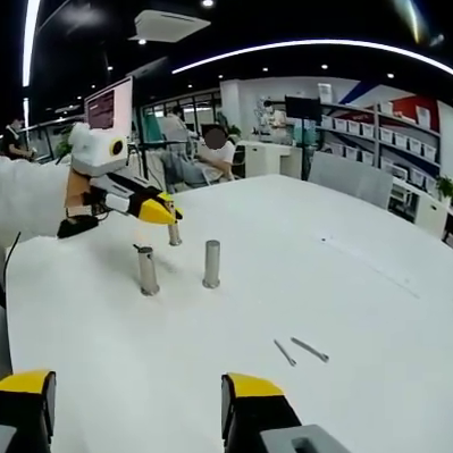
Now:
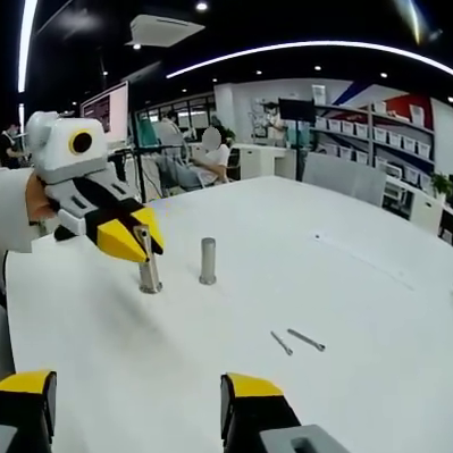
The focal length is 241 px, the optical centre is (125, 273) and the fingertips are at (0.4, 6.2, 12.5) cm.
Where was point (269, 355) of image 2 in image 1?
[271, 363]
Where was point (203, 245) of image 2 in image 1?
[207, 248]
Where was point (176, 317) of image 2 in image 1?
[178, 320]
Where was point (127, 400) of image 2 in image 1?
[126, 405]
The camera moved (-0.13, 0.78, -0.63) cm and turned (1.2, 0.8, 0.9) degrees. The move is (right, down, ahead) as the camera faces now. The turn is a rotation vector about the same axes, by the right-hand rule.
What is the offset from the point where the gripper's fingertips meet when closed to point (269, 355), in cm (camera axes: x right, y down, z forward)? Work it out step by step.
In image 1: (271, 363)
Lens distortion: too large to triangulate
Estimated depth ≈ 20.6 cm
Right of the camera ≈ 14.8 cm
Down from the camera ≈ 8.4 cm
Offset = (right, down, depth) - fingertips = (14.8, 8.4, 20.6) - (0.4, 6.2, 12.5) = (14.4, 2.2, 8.1) cm
Would closing now pinch that exact spot? no
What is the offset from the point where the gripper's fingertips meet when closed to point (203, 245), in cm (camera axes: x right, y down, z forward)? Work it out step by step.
In image 1: (207, 248)
Lens distortion: small
Without the rotation = (207, 248) rotated by (-1.2, -0.8, -0.9) degrees = (203, 252)
Shift in y = 252 - 245 = 7 px, too small to triangulate
Estimated depth ≈ 30.3 cm
Right of the camera ≈ 10.3 cm
Down from the camera ≈ -3.6 cm
Offset = (right, down, depth) - fingertips = (10.3, -3.6, 30.3) - (0.4, 6.2, 12.5) = (9.9, -9.8, 17.8) cm
Would closing now pinch that exact spot? no
